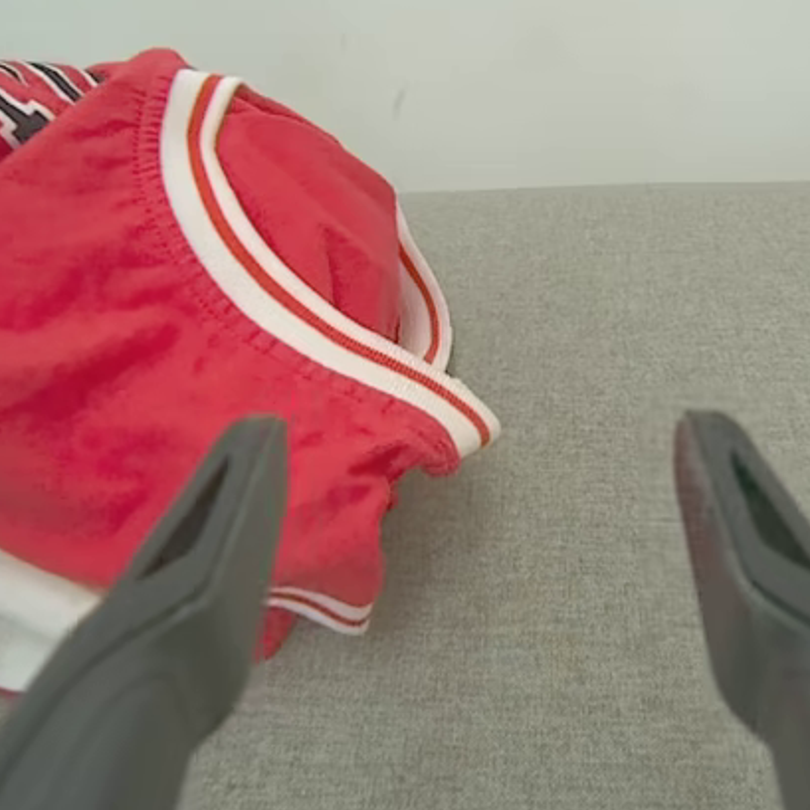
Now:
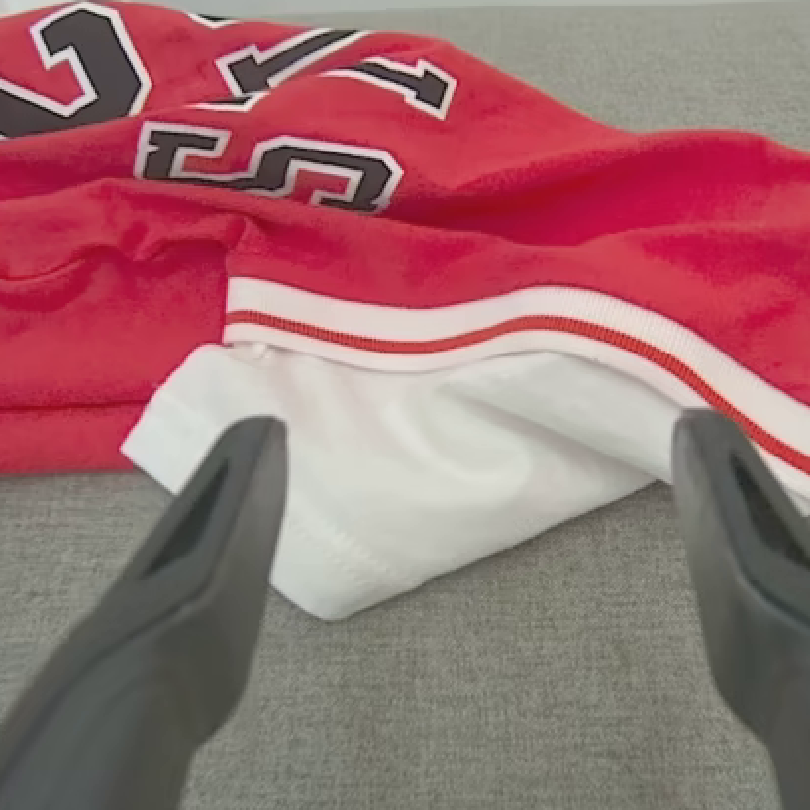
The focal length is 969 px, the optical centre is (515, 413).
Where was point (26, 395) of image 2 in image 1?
hidden
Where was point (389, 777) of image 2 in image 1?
out of view
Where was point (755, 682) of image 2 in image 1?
on the gripper
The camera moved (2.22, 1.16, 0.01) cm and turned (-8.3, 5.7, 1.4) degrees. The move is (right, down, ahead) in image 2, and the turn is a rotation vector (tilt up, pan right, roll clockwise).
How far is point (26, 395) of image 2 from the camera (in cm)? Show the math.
In image 1: hidden, so can't triangulate
Depth ≈ 22.8 cm
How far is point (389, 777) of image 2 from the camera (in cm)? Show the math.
In image 1: out of view, so can't triangulate
Depth ≈ 18.6 cm
